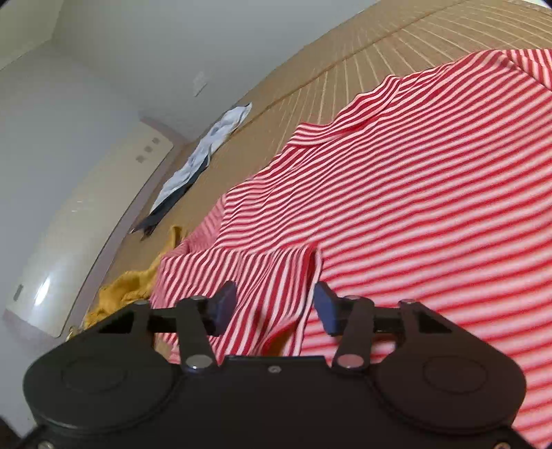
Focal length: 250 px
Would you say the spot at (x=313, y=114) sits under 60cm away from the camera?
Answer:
yep
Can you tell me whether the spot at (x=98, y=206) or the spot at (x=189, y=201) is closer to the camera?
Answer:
the spot at (x=189, y=201)
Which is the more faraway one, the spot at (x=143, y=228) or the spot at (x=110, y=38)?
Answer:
the spot at (x=110, y=38)
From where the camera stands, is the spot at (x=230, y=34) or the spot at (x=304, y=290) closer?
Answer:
the spot at (x=304, y=290)
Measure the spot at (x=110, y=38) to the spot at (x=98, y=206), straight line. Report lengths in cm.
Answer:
136.7cm
